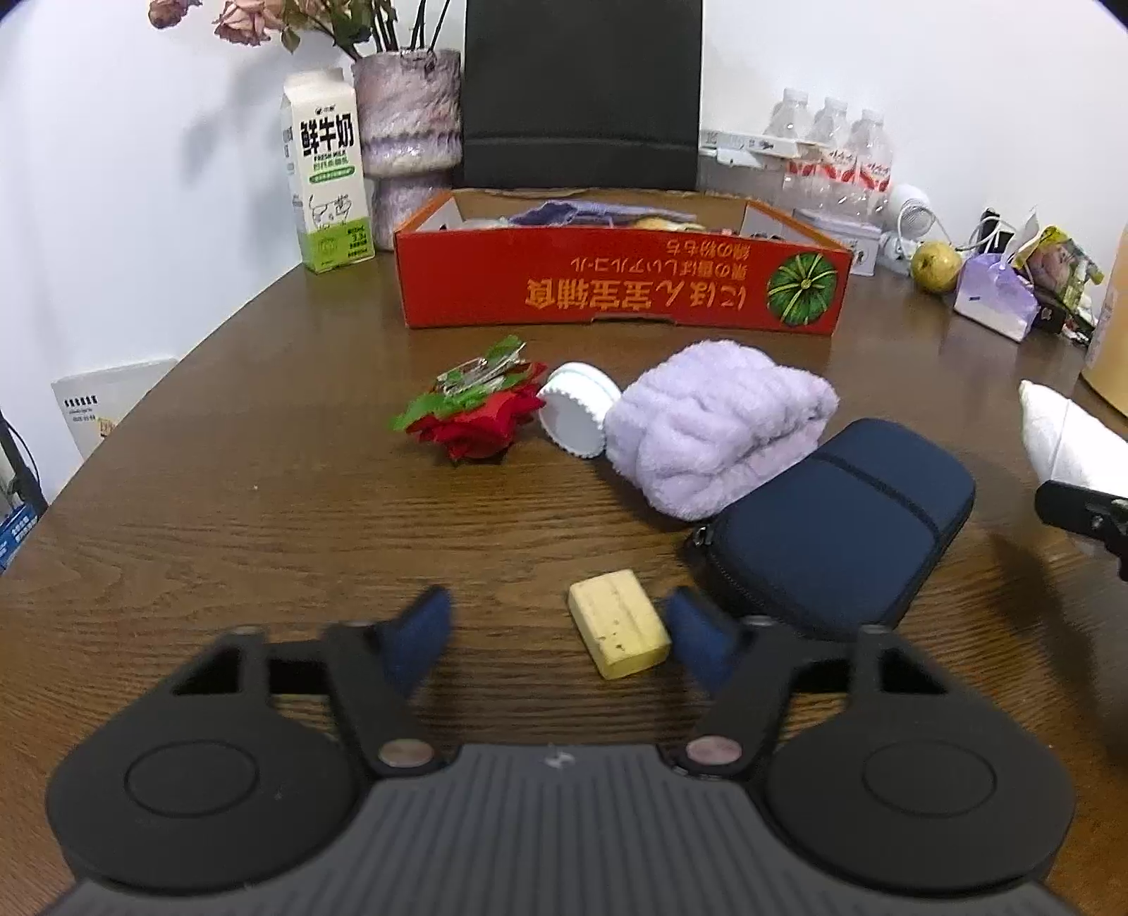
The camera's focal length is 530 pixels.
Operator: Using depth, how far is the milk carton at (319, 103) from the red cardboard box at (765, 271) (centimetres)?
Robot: roughly 45.8 centimeters
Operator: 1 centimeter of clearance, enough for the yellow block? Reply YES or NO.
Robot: NO.
